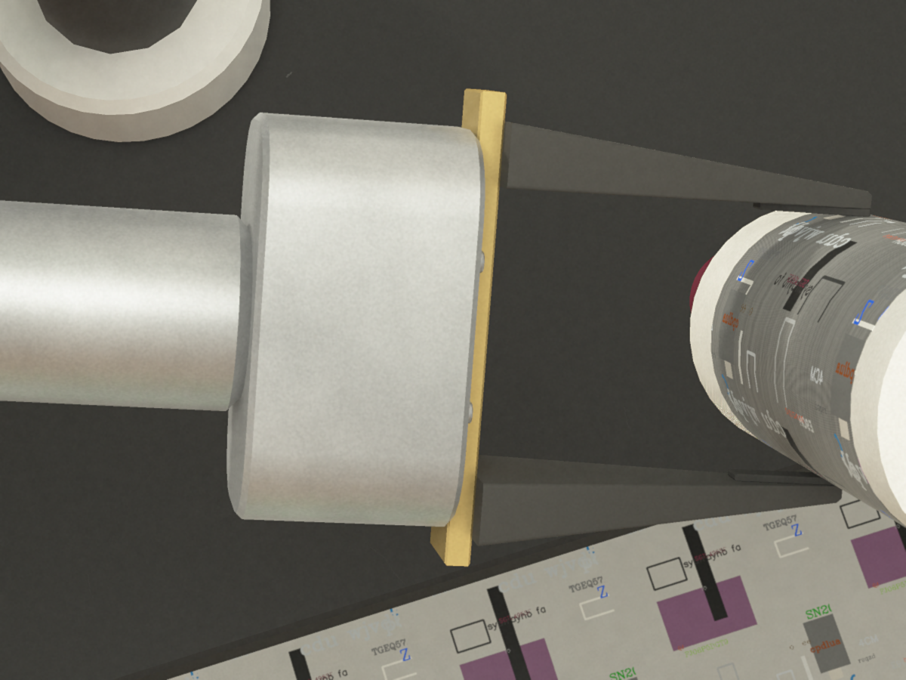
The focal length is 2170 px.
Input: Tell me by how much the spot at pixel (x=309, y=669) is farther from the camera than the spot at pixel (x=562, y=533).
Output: 111.8 cm
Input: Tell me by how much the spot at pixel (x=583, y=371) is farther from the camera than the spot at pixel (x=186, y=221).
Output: 29.5 cm
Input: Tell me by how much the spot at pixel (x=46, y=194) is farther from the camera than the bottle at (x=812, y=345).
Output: 33.1 cm
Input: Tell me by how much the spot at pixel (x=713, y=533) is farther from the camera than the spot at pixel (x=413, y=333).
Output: 117.1 cm
